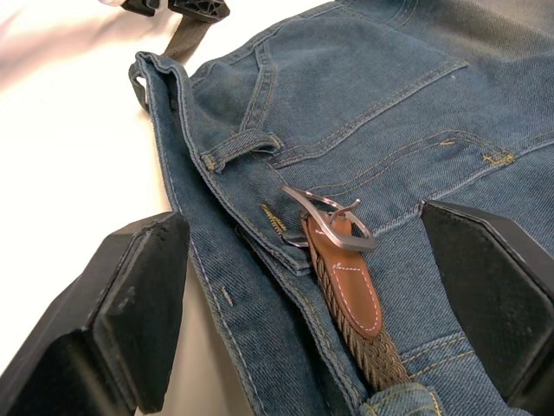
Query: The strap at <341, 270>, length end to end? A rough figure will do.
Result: 6 cm
